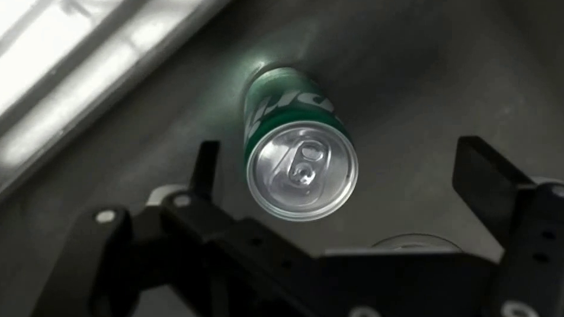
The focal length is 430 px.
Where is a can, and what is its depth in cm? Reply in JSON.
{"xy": [301, 160], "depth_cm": 20.8}
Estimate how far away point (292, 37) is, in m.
0.288
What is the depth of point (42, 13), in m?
0.159
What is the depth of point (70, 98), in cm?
17.4
